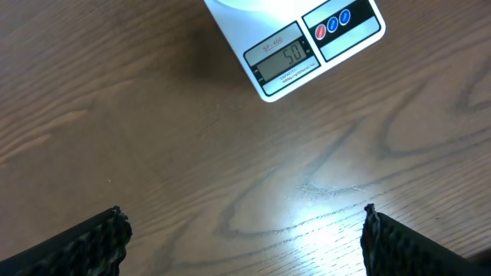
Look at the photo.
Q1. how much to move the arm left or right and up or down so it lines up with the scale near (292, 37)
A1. 48 millimeters to the right and 52 millimeters up

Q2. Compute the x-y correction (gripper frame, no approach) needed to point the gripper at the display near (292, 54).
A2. 49 millimeters to the right and 36 millimeters up

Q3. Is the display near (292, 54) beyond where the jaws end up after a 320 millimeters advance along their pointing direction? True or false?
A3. false

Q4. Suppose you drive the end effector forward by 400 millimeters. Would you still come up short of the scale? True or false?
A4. false

